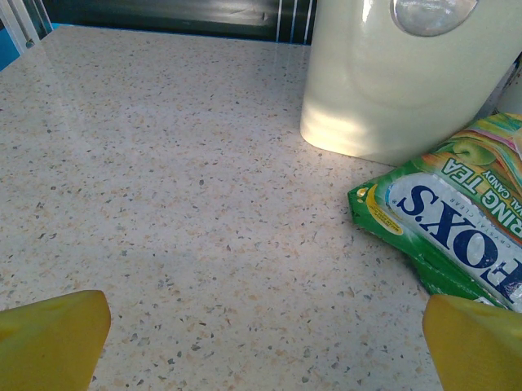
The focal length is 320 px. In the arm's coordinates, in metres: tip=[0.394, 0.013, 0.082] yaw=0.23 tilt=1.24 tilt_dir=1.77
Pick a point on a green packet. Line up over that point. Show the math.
Green packet: at (446, 208)
Spot straight below the gripper: (253, 377)
Error right in the image ~ 0.108 m
Error up in the image ~ 0.083 m
Image right, in the arm's axes = (cos(yaw), sin(yaw)) = (cos(0.23), sin(0.23)) = (0.974, 0.228)
Image up, in the arm's axes = (-sin(yaw), cos(yaw)) = (-0.228, 0.974)
Move = error right * image right + error up * image up = 0.108 * (0.974, 0.228) + 0.083 * (-0.228, 0.974) = (0.086, 0.105) m
New position = tip + move = (0.394, 0.013) + (0.086, 0.105) = (0.480, 0.118) m
Distance to move = sqrt(0.086**2 + 0.105**2) = 0.136 m
Lined up before moving (within 0.02 m)? 0.136 >= 0.02, so no
